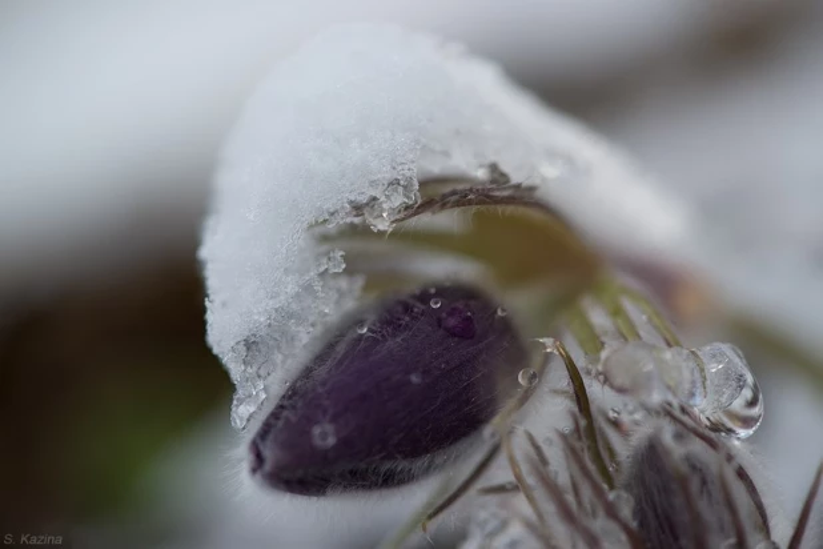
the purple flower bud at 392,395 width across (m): 0.014
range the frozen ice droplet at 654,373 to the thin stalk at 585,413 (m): 0.007
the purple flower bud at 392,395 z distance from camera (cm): 12.8
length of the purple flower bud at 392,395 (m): 0.024
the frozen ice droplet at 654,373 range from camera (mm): 129
